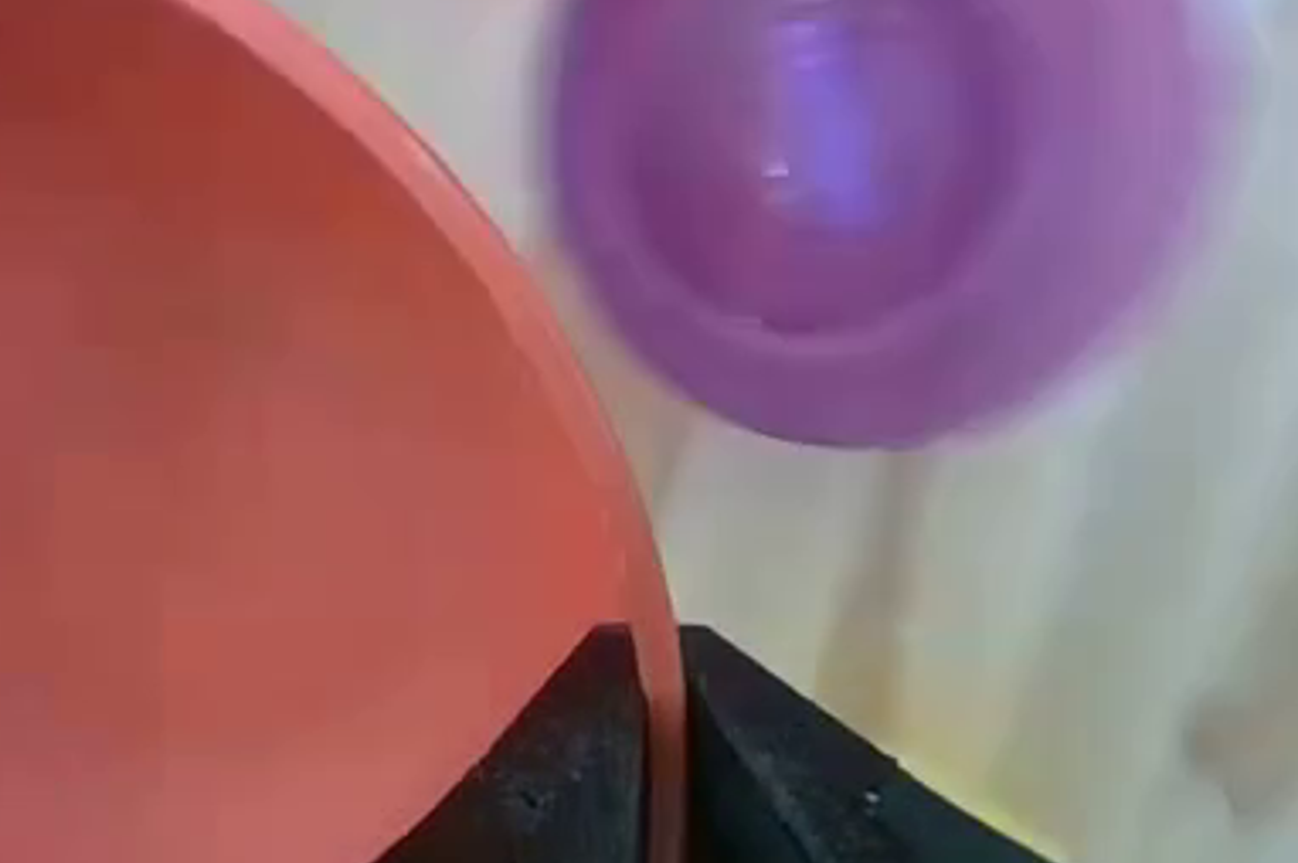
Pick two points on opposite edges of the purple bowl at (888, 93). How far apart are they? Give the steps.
Real size ≈ 14.0 cm
Opposite edges: (555, 151), (1207, 151)
Size in the image = 1207 - 555 = 652 px
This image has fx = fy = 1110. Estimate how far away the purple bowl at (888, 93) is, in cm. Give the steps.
Distance = focal length * real size / size in the image = 1110 * 14.0 / 652 = 23.8 cm
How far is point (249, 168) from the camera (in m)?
0.105
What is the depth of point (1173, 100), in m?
0.232
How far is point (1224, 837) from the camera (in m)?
0.272
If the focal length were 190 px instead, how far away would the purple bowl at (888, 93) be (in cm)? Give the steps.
Distance = focal length * real size / size in the image = 190 * 14.0 / 652 = 4.1 cm
